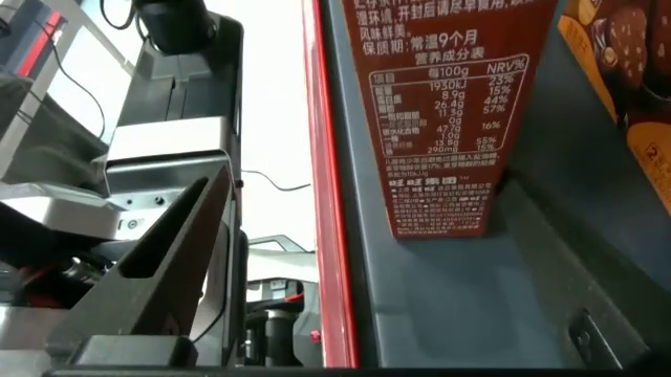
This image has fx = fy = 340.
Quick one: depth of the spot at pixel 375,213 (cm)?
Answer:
about 18.8 cm
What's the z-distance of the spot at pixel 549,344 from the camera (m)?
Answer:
about 0.143 m
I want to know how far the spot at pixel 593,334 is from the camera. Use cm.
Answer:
about 7.5 cm
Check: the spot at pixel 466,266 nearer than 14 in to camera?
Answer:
yes
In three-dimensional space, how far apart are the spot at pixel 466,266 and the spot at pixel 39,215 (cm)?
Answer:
about 30.3 cm
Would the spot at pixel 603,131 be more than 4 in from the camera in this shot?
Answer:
yes
